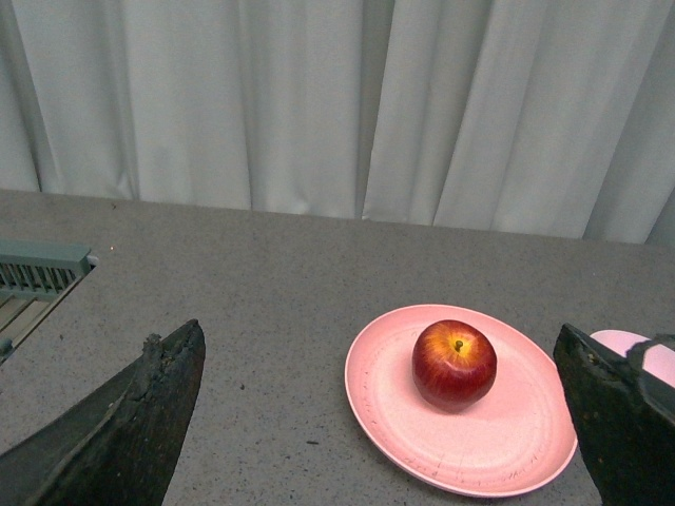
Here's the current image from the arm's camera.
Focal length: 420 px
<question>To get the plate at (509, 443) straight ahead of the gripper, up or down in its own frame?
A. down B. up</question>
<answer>A</answer>
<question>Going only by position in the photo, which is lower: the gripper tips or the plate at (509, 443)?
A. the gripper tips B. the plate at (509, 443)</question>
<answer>B</answer>
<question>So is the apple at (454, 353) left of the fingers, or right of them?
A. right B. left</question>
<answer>A</answer>
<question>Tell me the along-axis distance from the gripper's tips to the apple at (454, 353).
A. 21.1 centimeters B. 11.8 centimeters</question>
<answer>A</answer>
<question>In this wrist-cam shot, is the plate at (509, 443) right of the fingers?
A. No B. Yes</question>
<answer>B</answer>
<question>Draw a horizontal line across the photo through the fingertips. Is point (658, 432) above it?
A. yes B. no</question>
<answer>B</answer>
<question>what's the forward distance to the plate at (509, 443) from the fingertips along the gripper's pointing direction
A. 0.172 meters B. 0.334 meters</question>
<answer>A</answer>
